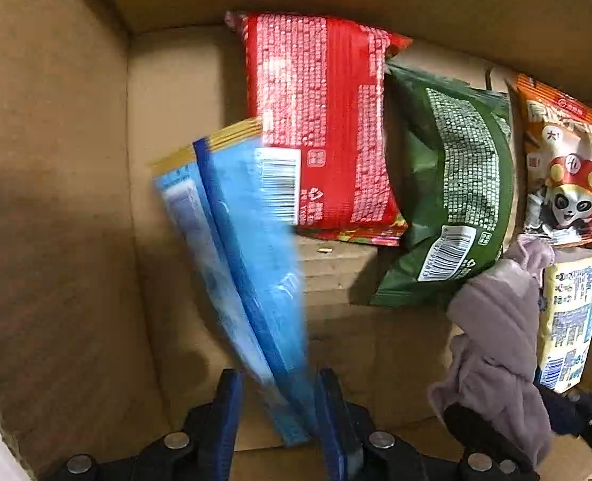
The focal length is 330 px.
With the cardboard box located at (x=28, y=228) as zero, what's the depth of the spot at pixel (x=491, y=352)?
a. 1.4 inches
b. 0.6 inches
c. 0.9 inches
a.
What's the depth of the spot at pixel (x=71, y=458) in this frame?
a. 2.0 inches
b. 1.1 inches
a.
the camera and the spot at pixel (x=312, y=213) less than 6 inches apart?
a. No
b. Yes
b.
How far does the spot at pixel (x=399, y=414) lie from the point of view of this shot?
a. 6.4 inches
b. 9.4 inches
c. 13.9 inches
a.
Please compare the spot at pixel (x=204, y=342) and the spot at pixel (x=322, y=157) and say which is nearer to the camera.
a. the spot at pixel (x=204, y=342)
b. the spot at pixel (x=322, y=157)
b.
the depth at the spot at pixel (x=443, y=278)?
a. 2.7 inches
b. 5.0 inches
c. 9.2 inches
b.
How far do you reckon the spot at pixel (x=71, y=458) is from the spot at pixel (x=443, y=278)?
a. 2.6 inches
b. 1.2 inches
c. 5.6 inches
c.
